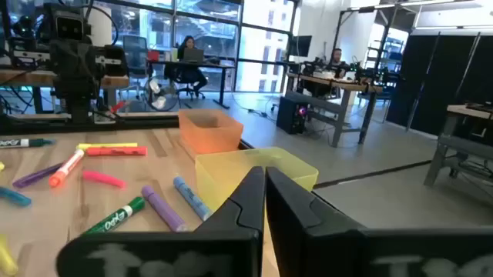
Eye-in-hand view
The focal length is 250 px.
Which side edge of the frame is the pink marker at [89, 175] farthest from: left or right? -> right
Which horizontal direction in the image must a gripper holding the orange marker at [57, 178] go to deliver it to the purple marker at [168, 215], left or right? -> right
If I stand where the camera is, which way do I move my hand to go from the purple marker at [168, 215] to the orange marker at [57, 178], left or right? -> left
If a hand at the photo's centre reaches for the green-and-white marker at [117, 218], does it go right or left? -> left
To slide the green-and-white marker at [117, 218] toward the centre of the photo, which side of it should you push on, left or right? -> left
